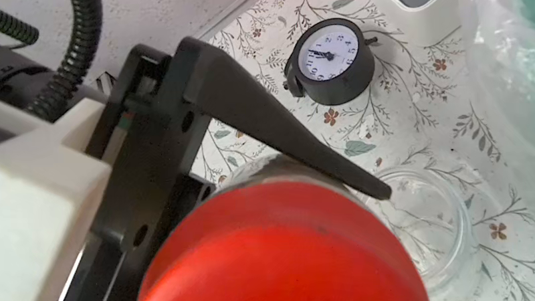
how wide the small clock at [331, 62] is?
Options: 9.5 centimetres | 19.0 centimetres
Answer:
9.5 centimetres
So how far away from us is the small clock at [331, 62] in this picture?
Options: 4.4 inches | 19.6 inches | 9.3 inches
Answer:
19.6 inches
